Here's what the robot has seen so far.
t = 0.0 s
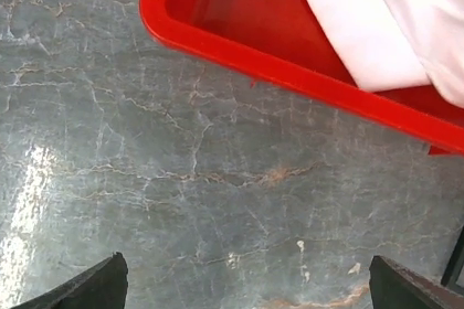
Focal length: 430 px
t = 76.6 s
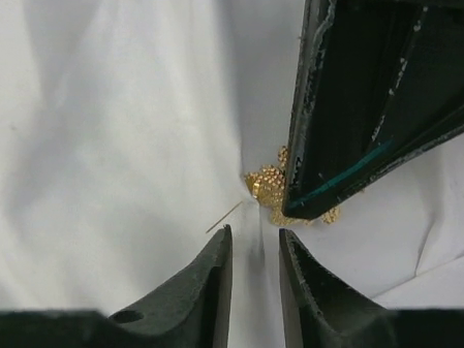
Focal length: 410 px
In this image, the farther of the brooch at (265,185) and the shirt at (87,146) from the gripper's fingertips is the shirt.
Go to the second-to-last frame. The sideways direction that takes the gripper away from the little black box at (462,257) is left.
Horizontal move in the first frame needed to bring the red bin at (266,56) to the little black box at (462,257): right.
